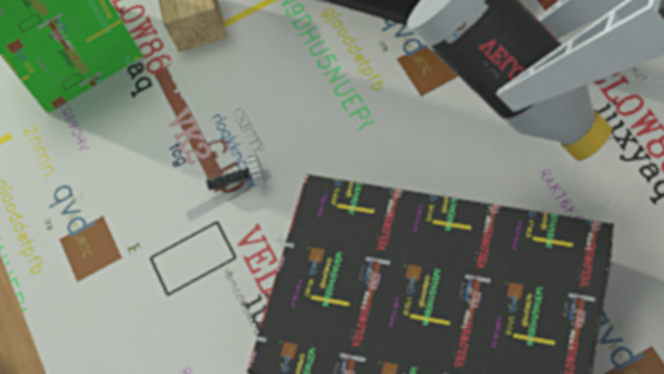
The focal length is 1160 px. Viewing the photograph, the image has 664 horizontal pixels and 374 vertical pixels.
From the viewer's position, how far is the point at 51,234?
0.894m

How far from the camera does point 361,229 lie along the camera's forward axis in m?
0.777

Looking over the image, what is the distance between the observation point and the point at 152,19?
96.8 cm

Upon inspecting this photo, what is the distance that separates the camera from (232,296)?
0.844 m

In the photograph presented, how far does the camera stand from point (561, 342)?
2.356 ft

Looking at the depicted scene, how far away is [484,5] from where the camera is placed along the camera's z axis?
0.647 m

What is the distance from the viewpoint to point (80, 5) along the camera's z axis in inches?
34.23

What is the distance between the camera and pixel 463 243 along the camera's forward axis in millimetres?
759

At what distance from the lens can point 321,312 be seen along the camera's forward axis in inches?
29.77
